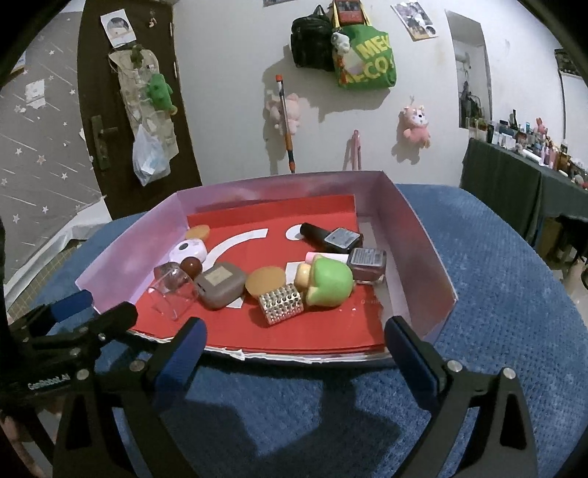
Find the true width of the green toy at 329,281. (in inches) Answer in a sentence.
For the green toy at 329,281, the width is 1.8 inches.

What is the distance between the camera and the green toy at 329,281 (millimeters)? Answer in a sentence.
The green toy at 329,281 is at a depth of 167 millimeters.

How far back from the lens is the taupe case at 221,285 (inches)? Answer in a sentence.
The estimated depth of the taupe case at 221,285 from the camera is 7.7 inches.

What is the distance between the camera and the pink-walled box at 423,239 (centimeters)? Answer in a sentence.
Relative to the camera, the pink-walled box at 423,239 sits at a depth of 14.1 centimeters.

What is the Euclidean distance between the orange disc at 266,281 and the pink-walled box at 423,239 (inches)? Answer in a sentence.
The direct distance between the orange disc at 266,281 and the pink-walled box at 423,239 works out to 5.2 inches.

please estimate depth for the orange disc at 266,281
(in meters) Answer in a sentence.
The distance from the camera to the orange disc at 266,281 is 0.197 meters.

